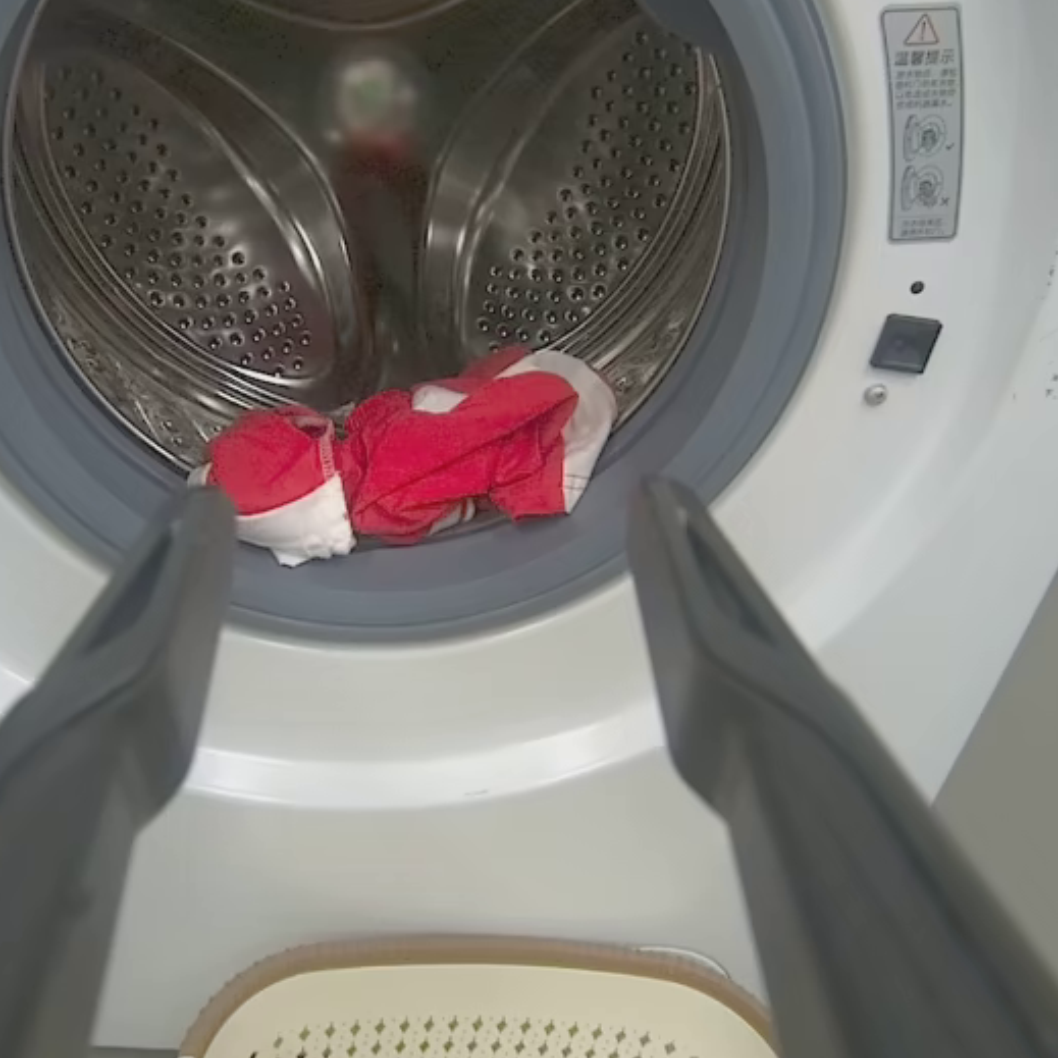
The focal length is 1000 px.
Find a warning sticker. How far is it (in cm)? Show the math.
Location: (920, 31)
Endpoints: (922, 6), (929, 238)
Apparent span = √((929 - 922)² + (238 - 6)²) = 232 px
True span ≈ 7.9 cm
Depth = focal length · true span / apparent span = 1000 · 7.9 / 232 = 34.1 cm
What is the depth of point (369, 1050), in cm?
48.9
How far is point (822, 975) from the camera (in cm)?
6.1
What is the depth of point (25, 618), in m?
0.405
